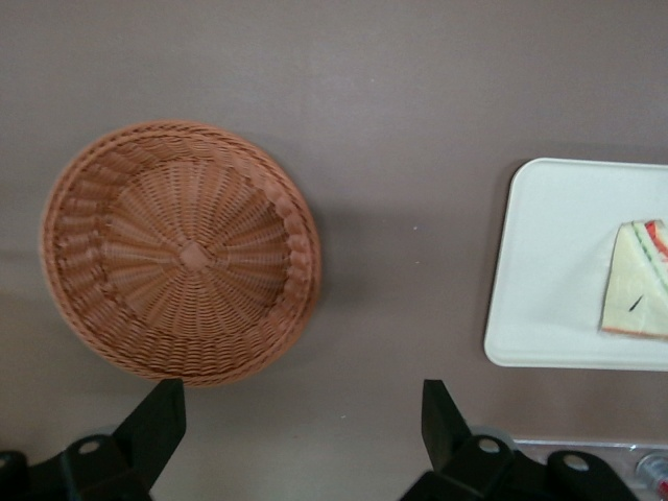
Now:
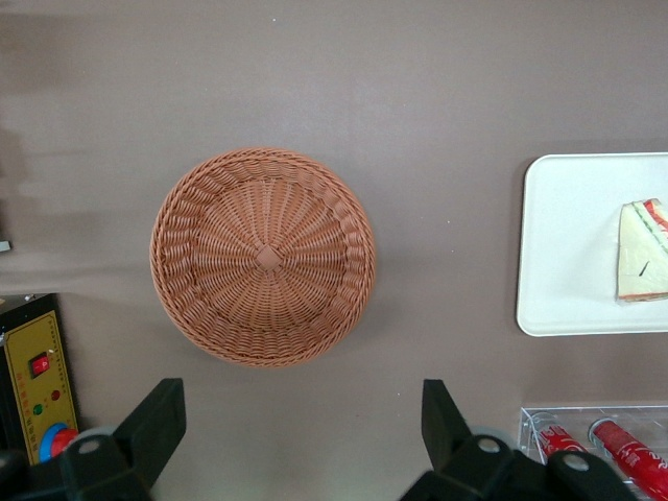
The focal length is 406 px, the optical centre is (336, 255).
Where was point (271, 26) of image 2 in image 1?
out of view
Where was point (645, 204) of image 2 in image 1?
[647, 225]
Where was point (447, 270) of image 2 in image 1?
[409, 285]
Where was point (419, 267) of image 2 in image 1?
[376, 279]
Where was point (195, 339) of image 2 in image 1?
[98, 349]
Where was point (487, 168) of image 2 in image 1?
[467, 168]
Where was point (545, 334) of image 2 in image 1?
[514, 364]
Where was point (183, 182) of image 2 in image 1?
[81, 157]
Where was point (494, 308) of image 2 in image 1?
[459, 331]
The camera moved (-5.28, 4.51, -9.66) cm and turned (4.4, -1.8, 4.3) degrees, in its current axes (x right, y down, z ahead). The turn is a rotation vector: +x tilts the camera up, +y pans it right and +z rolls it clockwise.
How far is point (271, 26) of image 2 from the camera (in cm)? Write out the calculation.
In image 1: out of view, so can't triangulate
Depth by eye ≈ 52.5 cm
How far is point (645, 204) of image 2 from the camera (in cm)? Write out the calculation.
In image 1: (647, 225)
Lens distortion: small
Corrected for the turn = (647, 225) rotated by (-4.4, 1.8, -4.3) degrees = (664, 232)
Parallax in y = 232 − 204 = 28 px
Pixels from centre = 232 − 255 = -23 px
Depth = (focal length × move down − pixels from centre × move ahead) / parallax = (406 × 4.51 − (-23) × (-9.66)) / 28 = (1831.06 − 222.18) / 28 = 1608.88 / 28 = 57.5 cm
